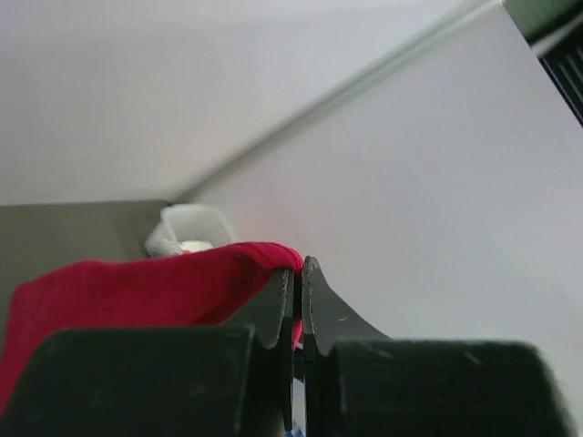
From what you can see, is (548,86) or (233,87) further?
(548,86)

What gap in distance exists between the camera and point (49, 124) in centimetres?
45.2

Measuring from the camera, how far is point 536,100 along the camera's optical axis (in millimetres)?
739

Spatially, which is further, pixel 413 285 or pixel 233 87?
pixel 413 285

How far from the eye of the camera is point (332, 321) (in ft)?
0.264

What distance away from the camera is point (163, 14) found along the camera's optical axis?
38.0 cm

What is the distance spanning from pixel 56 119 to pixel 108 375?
0.527 m

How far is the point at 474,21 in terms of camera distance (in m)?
0.766

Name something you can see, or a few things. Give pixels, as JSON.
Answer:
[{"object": "cloth", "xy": [137, 290]}]

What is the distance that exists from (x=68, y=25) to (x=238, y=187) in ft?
2.144

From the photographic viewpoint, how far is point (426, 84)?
807mm

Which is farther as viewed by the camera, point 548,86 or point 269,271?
point 548,86

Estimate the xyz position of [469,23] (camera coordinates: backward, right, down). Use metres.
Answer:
(-0.768, 0.378, -0.428)

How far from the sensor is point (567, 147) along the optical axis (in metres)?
0.729

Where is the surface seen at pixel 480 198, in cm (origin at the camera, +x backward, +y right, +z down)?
(-78.9, 41.1, -4.5)

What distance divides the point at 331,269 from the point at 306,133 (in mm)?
355

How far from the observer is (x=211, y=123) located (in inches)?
26.84

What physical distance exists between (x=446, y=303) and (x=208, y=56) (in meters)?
0.725
